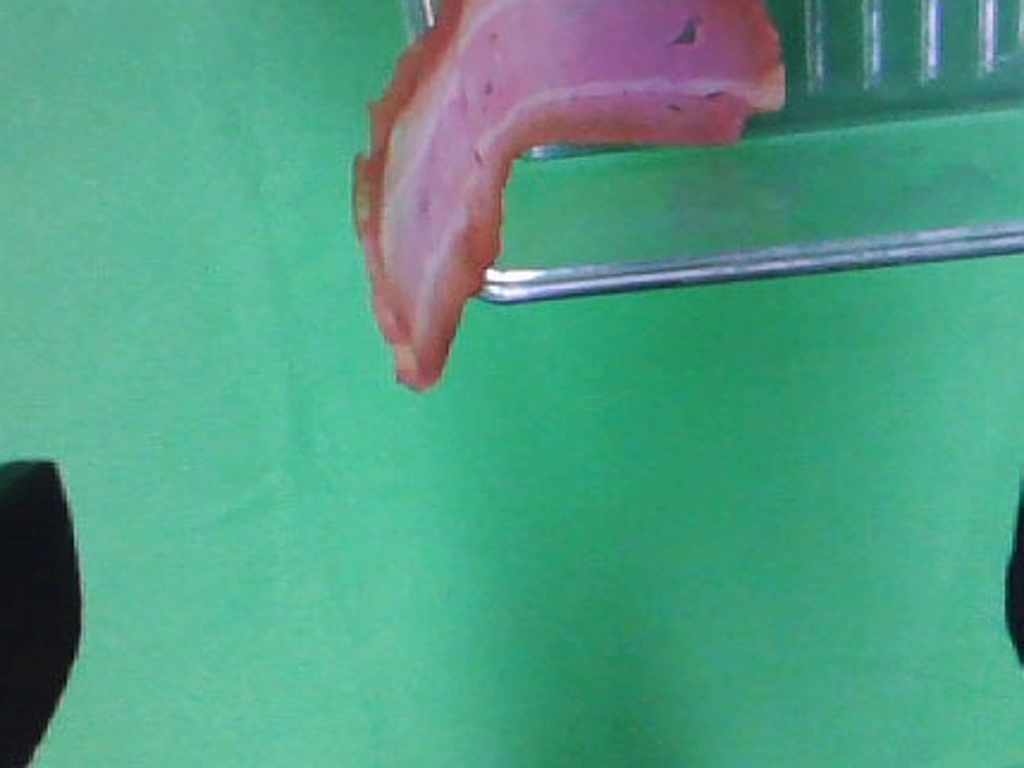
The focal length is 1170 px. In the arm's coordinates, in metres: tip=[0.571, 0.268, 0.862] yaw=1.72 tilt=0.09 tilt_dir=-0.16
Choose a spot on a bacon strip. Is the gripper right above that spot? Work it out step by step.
Bacon strip: at (612, 27)
Spot straight below the gripper: (549, 116)
Gap right in the image ≈ 0.012 m
Gap up in the image ≈ 0.017 m
Image right, in the arm's axes = (cos(yaw), sin(yaw)) = (cos(1.72), sin(1.72)) = (-0.149, 0.989)
Image up, in the arm's axes = (-sin(yaw), cos(yaw)) = (-0.989, -0.149)
Move = gap right × image right + gap up × image up = 0.012 × (-0.149, 0.989) + 0.017 × (-0.989, -0.149) = (-0.019, 0.009) m
New position = tip + move = (0.571, 0.268) + (-0.019, 0.009) = (0.552, 0.277) m
Distance to move = √((-0.019)² + 0.009²) = 0.021 m
Lined up (within 0.02 m)? 0.021 ≥ 0.02, so no
